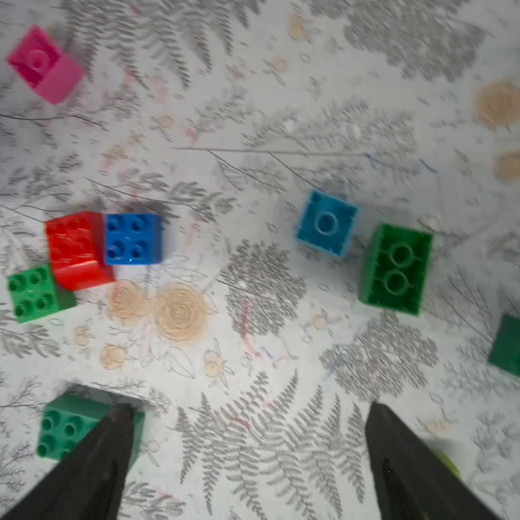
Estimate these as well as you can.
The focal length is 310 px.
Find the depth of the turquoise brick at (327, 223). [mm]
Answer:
189
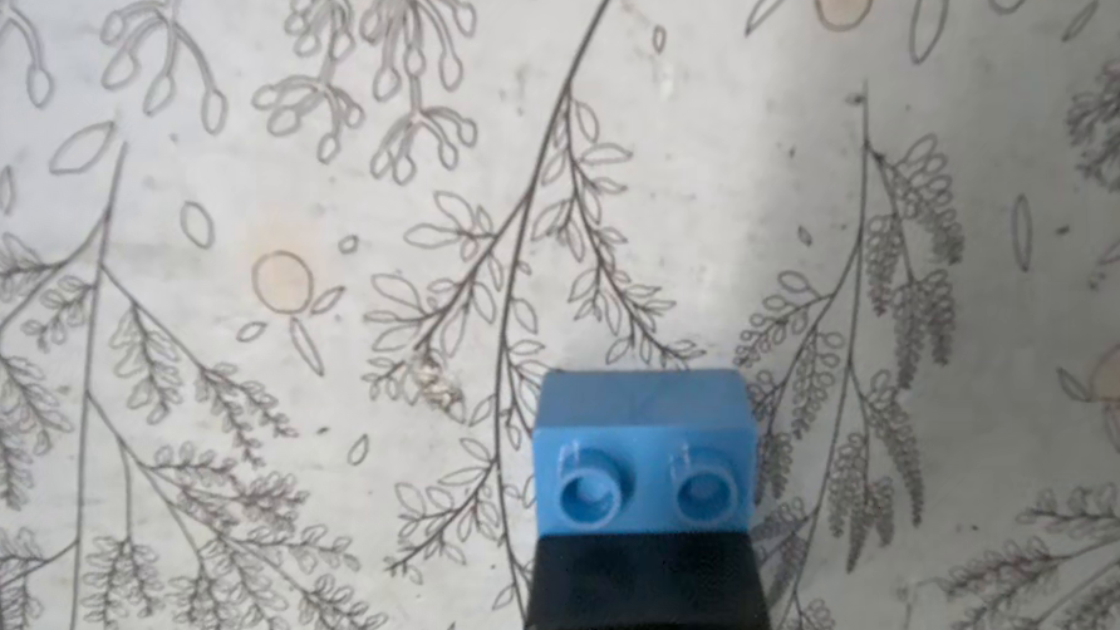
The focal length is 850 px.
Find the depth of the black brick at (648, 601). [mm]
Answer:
115
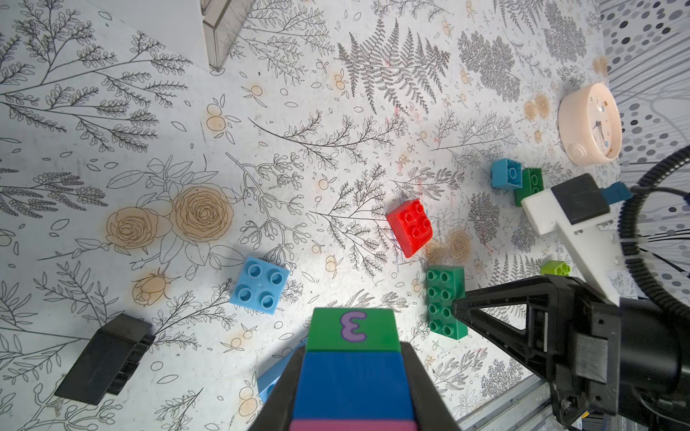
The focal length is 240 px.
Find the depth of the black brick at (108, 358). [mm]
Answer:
128
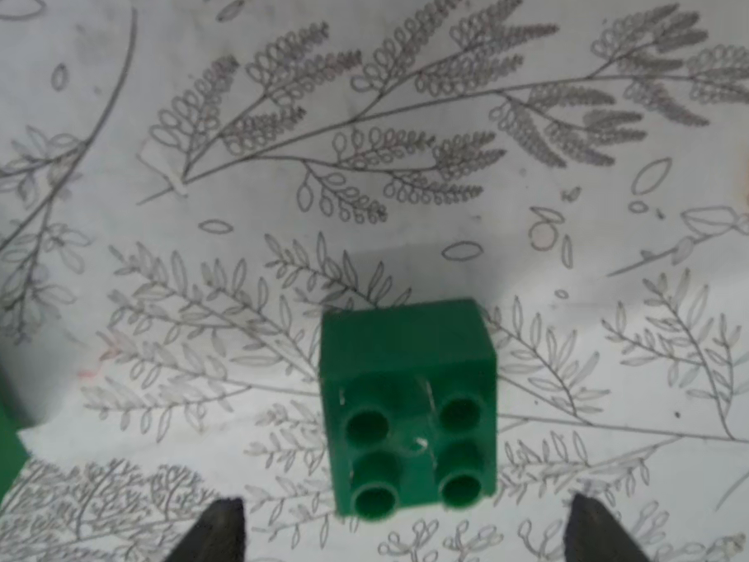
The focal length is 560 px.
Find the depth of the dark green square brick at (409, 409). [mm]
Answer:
97
